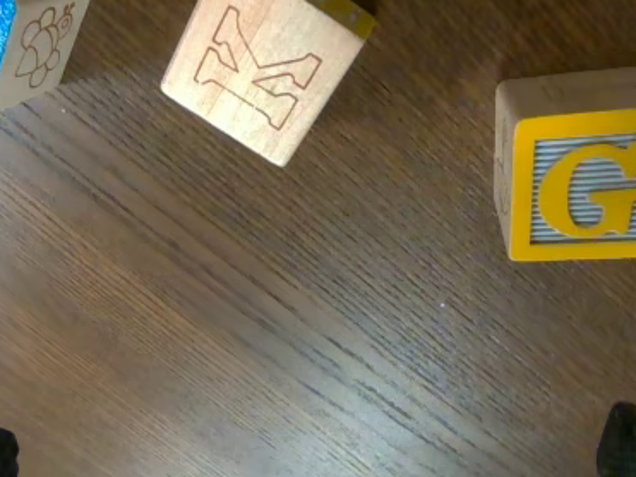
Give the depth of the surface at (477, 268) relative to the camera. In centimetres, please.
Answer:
15cm
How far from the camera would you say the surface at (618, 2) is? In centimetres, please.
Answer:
12cm
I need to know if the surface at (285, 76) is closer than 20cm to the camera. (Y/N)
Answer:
Y
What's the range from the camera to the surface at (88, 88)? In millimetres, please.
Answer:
146mm
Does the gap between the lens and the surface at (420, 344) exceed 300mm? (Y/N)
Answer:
N
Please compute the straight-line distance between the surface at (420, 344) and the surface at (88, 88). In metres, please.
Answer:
0.12m
